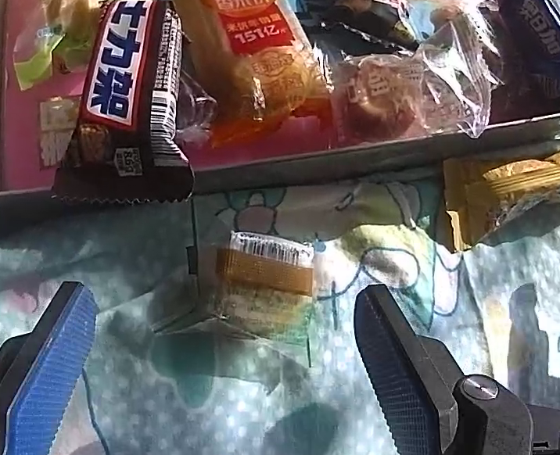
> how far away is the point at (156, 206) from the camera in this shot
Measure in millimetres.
156 millimetres.
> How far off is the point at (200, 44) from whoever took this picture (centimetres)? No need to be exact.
18 centimetres.
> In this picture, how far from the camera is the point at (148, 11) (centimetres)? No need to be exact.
14 centimetres.
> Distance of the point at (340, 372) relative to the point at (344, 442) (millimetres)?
27 millimetres.
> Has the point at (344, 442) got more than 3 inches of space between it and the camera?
Yep.
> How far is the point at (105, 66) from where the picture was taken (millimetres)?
136 millimetres.
